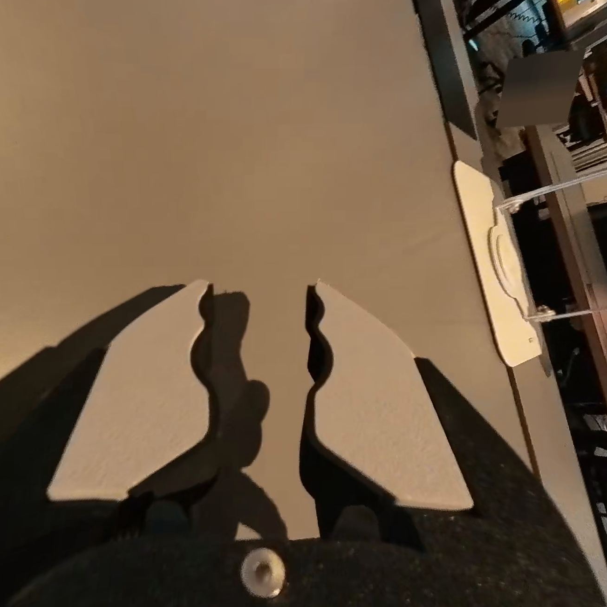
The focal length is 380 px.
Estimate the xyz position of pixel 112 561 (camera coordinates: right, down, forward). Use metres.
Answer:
(-0.025, 0.034, 0.046)

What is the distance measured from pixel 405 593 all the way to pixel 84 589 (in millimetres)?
40

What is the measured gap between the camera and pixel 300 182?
224 millimetres

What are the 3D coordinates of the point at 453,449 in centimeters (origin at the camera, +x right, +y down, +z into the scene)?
(2.7, 2.7, 7.2)

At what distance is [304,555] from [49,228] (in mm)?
122

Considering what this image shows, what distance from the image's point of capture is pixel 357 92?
30.7cm

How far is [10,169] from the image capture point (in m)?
0.111

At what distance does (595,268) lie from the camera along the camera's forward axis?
1747 mm

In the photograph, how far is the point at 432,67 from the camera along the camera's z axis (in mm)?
466

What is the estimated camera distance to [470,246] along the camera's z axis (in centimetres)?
41.2

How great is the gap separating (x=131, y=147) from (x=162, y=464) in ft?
0.431

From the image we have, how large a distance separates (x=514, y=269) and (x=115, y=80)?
45.9 centimetres

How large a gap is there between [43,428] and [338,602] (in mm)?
59

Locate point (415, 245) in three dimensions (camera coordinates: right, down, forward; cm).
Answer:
(8.8, -4.7, 31.9)

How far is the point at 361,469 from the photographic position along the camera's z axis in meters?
0.066

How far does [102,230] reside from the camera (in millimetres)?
129

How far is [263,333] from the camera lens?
0.176 meters
